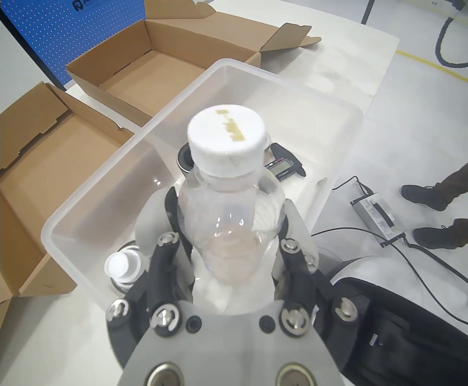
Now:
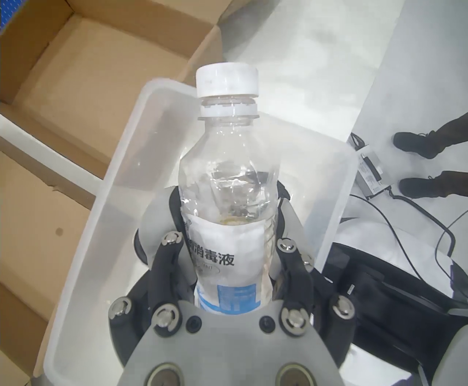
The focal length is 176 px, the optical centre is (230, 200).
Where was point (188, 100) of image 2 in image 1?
[237, 79]
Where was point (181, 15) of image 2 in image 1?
[234, 47]
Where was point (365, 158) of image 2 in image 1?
[375, 205]
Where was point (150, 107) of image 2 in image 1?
[212, 77]
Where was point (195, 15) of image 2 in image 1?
[243, 47]
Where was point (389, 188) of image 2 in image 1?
[403, 235]
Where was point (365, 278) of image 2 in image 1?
[388, 326]
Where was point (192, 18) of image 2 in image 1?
[241, 48]
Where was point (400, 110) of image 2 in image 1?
[404, 167]
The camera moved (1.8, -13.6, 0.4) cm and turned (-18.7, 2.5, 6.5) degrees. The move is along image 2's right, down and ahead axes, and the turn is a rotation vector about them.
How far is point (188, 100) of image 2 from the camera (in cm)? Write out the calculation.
In image 1: (237, 79)
Lens distortion: small
With the camera's turn undone = (237, 79) rotated by (18.7, -2.5, -6.5) degrees = (207, -35)
Shift in y = -35 - 100 = -135 px
Pixels from centre = -35 - 200 = -235 px
Depth = (focal length · move down - pixels from centre · move ahead) / shift = (176 · (-13.6) - (-235) · 0.4) / (-135) = (-2393.6 - (-94)) / (-135) = -2299.6 / (-135) = 17.0 cm
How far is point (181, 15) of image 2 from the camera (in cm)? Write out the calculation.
In image 1: (234, 47)
Lens distortion: too large to triangulate
Depth ≈ 19.4 cm
